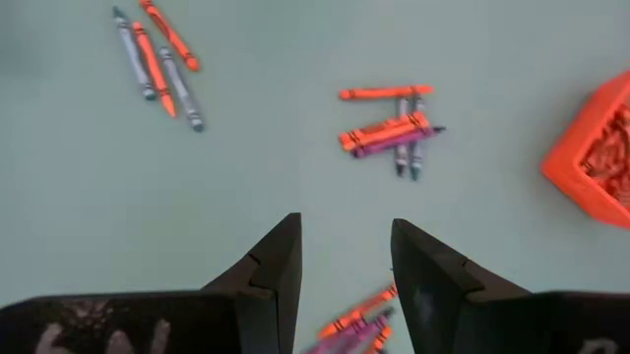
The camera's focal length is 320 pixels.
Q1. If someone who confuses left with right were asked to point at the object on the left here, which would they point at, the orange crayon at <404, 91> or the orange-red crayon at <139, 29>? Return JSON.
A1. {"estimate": "the orange crayon"}

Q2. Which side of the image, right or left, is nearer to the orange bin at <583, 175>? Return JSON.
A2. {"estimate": "right"}

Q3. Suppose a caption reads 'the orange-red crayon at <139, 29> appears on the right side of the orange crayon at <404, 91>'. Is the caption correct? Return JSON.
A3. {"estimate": "no"}

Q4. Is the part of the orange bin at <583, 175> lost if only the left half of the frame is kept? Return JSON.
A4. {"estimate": "yes"}

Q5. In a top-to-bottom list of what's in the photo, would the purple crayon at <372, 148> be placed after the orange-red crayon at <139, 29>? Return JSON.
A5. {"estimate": "yes"}

